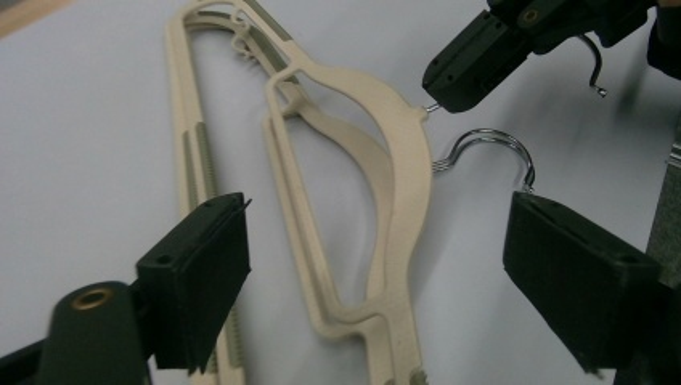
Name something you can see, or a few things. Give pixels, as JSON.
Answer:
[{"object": "hangers", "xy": [386, 159]}]

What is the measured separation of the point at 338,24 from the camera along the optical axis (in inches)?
11.82

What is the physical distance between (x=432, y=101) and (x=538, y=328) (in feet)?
0.512

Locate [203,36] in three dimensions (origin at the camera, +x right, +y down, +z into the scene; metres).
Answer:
(-0.119, -0.135, 0.298)

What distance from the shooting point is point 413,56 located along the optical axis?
27.4 cm

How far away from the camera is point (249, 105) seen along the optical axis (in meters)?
0.251

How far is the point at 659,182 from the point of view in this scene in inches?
8.08

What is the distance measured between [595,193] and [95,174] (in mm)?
309

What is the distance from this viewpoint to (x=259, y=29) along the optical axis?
28.9 centimetres

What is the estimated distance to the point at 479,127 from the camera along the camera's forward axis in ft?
0.765

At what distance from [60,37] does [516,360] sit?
416 mm

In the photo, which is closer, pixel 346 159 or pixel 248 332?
pixel 248 332

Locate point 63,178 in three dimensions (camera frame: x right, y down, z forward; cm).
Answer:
(-17.8, -0.9, 22.2)

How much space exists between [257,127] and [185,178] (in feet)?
0.192

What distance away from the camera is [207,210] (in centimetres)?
8.8

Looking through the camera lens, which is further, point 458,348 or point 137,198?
point 137,198

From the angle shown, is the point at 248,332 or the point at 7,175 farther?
the point at 7,175

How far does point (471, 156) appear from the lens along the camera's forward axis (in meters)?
0.221
